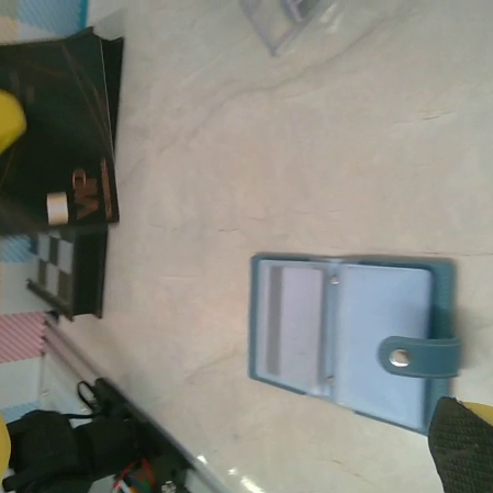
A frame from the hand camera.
In this picture, the card holder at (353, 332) is left of the gripper or right?
(A) left
(B) right
(B) right
Moving forward 20 inches along where it's aimed, does the hand stay short of the card holder?
(A) No
(B) Yes
(A) No
